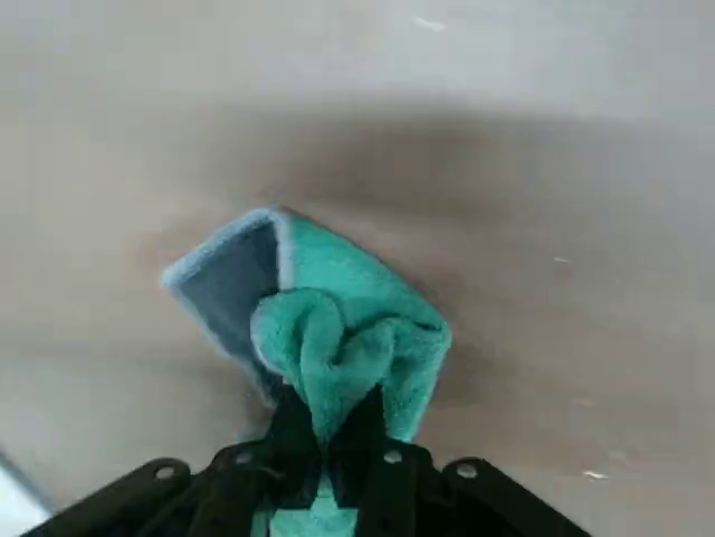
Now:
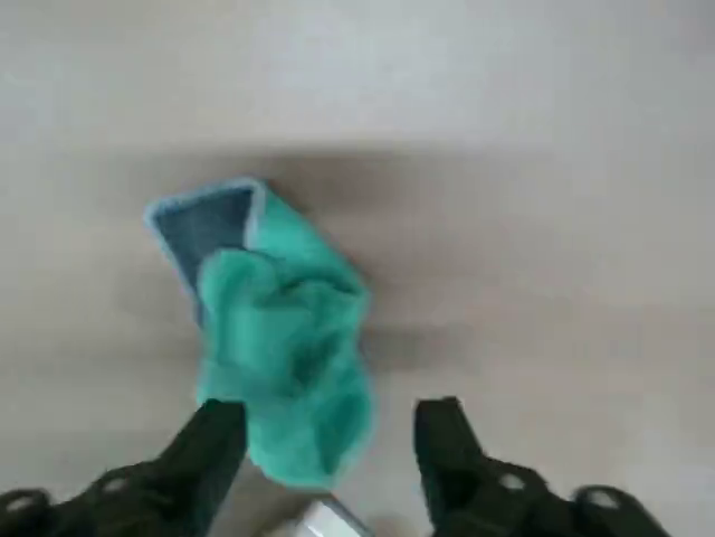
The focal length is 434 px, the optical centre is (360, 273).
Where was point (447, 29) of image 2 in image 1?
out of view
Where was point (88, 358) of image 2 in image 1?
out of view
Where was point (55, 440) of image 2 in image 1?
out of view
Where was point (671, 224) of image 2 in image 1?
[299, 148]
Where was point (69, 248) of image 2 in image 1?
out of view
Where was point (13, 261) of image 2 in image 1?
out of view
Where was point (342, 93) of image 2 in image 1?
out of view
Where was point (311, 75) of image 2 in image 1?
out of view
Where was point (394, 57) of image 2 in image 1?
out of view
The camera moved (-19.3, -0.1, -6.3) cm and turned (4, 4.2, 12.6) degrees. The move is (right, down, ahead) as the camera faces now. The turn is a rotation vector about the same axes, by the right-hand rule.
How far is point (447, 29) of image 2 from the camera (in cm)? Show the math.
Same point in image 1: out of view, so can't triangulate
Estimated depth ≈ 18.1 cm
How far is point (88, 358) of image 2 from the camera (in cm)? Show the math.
Same point in image 1: out of view, so can't triangulate
Estimated depth ≈ 23.4 cm
